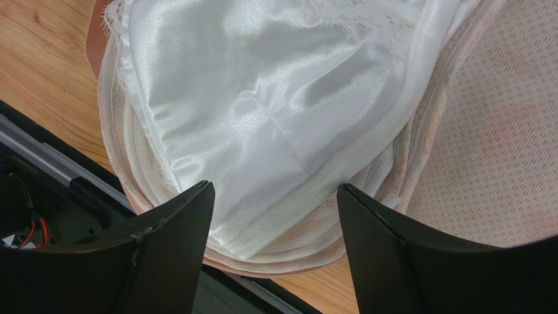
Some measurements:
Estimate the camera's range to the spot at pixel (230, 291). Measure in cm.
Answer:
22.1
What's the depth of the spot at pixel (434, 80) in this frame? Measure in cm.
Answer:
13.0
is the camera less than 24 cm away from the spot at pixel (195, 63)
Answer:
yes
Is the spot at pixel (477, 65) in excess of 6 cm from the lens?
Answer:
yes
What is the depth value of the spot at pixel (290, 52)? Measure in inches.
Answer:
5.0
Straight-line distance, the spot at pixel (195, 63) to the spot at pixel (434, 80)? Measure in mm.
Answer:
115
